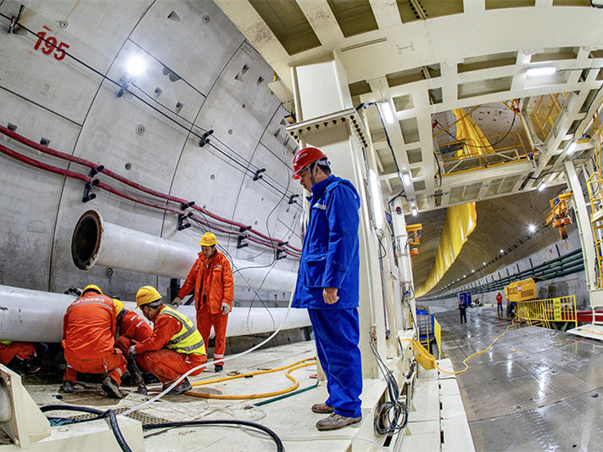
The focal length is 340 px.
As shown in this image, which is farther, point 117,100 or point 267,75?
point 267,75

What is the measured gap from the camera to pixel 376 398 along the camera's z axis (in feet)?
8.04

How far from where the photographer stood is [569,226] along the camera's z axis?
11.2 metres

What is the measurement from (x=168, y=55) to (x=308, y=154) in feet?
11.0

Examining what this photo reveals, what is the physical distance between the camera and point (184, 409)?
8.79 ft

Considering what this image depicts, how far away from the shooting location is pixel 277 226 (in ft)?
26.5

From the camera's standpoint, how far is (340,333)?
2.11 meters

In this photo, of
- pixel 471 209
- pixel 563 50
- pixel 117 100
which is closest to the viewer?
pixel 117 100

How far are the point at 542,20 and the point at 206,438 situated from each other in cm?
554

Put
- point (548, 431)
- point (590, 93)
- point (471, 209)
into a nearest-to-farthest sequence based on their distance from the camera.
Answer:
point (548, 431)
point (590, 93)
point (471, 209)

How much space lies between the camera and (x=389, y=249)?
211 inches

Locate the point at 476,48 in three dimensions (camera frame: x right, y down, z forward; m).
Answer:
(2.25, -2.28, 4.36)

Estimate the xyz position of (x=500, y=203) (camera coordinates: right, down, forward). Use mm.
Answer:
(8647, -956, 14679)

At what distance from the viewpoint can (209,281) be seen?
4.56 meters

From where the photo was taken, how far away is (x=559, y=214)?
10.2m

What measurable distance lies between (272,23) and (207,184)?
286 cm

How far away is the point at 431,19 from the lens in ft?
12.6

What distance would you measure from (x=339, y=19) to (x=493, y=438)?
456cm

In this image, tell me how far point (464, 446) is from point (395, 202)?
23.7 feet

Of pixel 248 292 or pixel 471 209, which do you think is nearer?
pixel 248 292

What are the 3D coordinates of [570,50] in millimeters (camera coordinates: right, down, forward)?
(4228, -2760, 5291)

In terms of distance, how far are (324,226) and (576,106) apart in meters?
7.04
